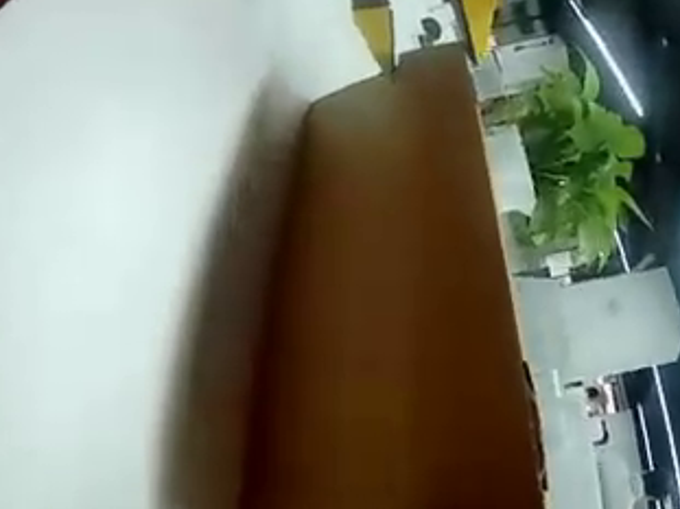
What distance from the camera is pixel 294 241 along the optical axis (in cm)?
21.4

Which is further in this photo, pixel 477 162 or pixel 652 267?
pixel 652 267

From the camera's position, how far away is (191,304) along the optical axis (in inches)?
6.48

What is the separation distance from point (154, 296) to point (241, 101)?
121mm

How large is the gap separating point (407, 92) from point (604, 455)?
8.854 ft

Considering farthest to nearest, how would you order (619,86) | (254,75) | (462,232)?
(619,86) → (254,75) → (462,232)

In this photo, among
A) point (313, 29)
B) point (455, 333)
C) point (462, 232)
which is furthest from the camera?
point (313, 29)

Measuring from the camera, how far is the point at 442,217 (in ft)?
0.554

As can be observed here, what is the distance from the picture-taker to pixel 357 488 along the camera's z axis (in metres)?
0.126

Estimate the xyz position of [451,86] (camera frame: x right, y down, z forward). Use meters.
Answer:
(0.052, -0.088, 0.220)

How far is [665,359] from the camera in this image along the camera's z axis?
13.960ft

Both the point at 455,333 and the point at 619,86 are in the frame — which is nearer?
the point at 455,333

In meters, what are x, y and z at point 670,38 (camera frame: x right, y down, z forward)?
(2.666, -2.096, 2.973)

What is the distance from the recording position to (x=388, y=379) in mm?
142

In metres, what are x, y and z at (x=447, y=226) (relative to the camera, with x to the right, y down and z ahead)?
(0.039, -0.011, 0.165)

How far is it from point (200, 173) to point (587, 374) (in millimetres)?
5598

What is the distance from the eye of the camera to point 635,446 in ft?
13.632

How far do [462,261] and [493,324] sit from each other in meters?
0.028

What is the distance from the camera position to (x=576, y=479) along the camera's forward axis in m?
0.948

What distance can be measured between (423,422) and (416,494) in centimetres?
2.2

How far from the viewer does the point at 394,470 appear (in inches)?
4.82

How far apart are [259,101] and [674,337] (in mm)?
5665

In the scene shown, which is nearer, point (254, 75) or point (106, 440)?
point (106, 440)
